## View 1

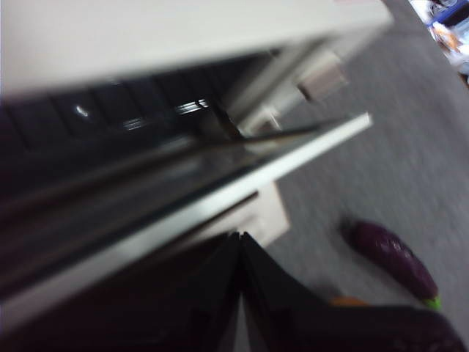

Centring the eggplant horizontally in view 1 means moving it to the left.
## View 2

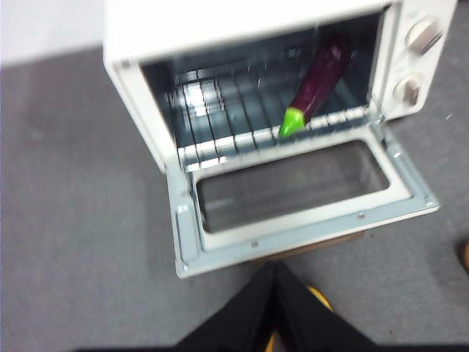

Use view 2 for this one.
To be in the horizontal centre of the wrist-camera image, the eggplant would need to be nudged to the left.
